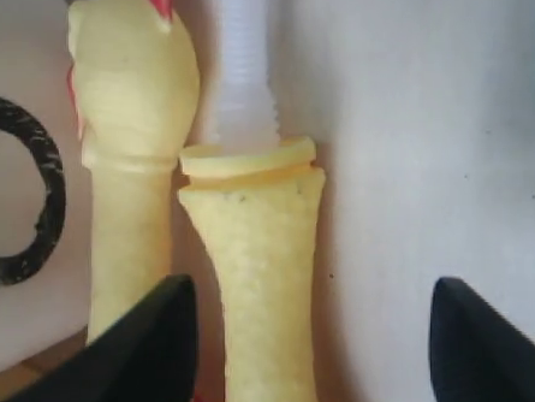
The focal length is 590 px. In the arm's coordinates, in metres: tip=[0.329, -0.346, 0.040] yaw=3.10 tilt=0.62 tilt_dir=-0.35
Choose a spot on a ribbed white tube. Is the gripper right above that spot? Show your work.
Ribbed white tube: at (247, 119)
Where the gripper would land: (421, 248)
Gap right in the picture ≈ -0.045 m
Gap up in the picture ≈ 0.034 m
Picture right, in the arm's axes = (cos(yaw), sin(yaw)) = (cos(3.10), sin(3.10)) = (-0.999, 0.042)
Picture up, in the arm's axes = (-sin(yaw), cos(yaw)) = (-0.042, -0.999)
Move = gap right × picture right + gap up × picture up = -0.045 × (-0.999, 0.042) + 0.034 × (-0.042, -0.999) = (0.044, -0.036) m
New position = tip + move = (0.329, -0.346) + (0.044, -0.036) = (0.373, -0.382) m
Length of the move = √(0.044² + (-0.036)²) = 0.057 m
Lined up (within 0.02 m)? 0.057 ≥ 0.02, so no
